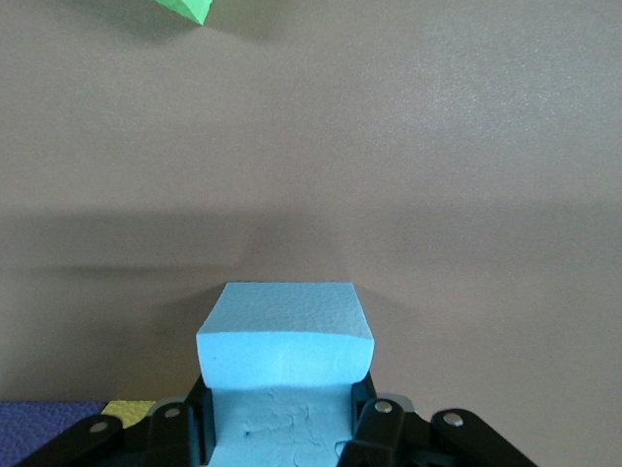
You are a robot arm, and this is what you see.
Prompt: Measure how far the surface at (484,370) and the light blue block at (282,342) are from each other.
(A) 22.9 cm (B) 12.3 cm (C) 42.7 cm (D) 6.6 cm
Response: B

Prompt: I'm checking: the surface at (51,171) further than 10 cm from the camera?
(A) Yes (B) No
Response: A

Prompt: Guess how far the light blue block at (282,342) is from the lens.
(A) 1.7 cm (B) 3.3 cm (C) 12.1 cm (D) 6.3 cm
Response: C

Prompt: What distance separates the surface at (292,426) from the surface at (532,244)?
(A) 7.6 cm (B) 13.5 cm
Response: B

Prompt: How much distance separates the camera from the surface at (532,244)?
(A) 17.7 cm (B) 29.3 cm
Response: A

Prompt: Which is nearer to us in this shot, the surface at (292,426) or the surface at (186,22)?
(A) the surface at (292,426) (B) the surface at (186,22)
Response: A

